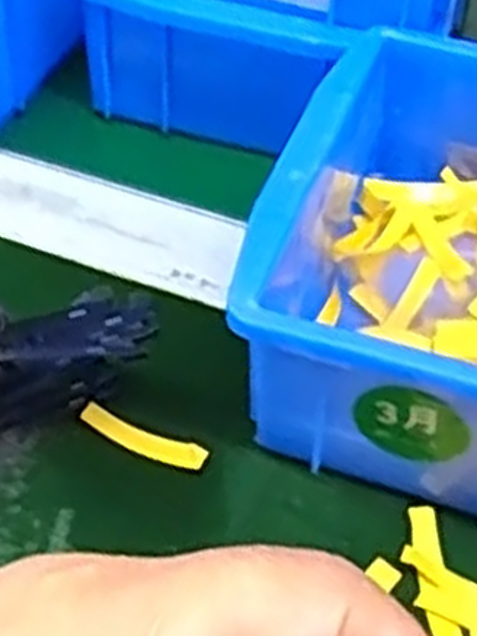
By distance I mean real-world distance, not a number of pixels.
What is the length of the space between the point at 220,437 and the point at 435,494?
61mm

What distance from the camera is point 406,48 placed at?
1.106 ft

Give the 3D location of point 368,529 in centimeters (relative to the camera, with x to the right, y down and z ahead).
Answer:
(3.4, 5.6, 29.0)

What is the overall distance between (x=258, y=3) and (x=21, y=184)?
4.07 inches

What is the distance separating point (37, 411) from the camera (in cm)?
30.4

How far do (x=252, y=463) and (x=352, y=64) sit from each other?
12.3 cm

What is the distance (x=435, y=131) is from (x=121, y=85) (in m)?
0.120

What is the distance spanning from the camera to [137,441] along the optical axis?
12.05 inches

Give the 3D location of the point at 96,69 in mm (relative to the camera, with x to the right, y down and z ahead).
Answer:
(-53, -93, 400)

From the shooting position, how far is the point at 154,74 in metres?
0.392

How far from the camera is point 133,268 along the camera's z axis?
0.353 m

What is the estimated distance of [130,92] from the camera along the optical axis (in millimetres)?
400

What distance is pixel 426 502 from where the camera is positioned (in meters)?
0.294

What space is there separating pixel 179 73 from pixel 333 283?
11.1cm

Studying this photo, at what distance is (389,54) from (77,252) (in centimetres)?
12.0

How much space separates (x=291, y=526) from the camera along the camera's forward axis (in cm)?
29.3

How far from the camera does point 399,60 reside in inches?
13.40

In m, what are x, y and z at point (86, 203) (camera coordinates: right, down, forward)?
(-0.053, -0.040, 0.375)
